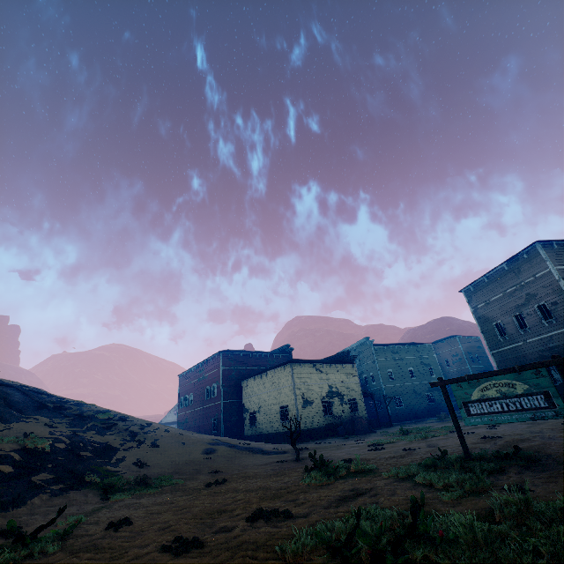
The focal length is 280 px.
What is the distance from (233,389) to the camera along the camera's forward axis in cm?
3581

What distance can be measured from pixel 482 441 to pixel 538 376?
599cm

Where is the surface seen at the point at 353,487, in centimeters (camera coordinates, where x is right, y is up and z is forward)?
(176, -503, 689)

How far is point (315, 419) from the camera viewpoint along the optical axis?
2744 centimetres

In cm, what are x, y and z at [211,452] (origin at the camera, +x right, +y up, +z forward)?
(-413, -992, 1641)

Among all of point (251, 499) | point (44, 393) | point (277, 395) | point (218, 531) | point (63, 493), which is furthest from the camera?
point (277, 395)

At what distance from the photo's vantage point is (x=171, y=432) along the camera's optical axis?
64.2ft

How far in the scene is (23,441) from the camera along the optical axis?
11469mm

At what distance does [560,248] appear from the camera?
20438mm

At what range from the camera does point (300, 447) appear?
18.3 metres

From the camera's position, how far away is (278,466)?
1175 cm

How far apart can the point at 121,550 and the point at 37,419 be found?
15.7 m

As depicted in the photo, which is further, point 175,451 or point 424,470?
point 175,451

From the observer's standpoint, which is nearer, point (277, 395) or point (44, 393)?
point (44, 393)

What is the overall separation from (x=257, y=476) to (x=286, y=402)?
60.7ft

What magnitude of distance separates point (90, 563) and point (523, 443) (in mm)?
12429

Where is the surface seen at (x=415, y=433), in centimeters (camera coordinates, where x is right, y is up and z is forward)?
(902, -1022, 1906)

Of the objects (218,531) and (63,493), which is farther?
(63,493)

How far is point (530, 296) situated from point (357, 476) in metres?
21.4

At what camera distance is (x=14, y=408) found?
15844 millimetres

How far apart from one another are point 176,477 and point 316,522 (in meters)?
9.74

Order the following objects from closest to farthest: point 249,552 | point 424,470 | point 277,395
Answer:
point 249,552 → point 424,470 → point 277,395

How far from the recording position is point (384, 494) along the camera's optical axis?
5.98 meters
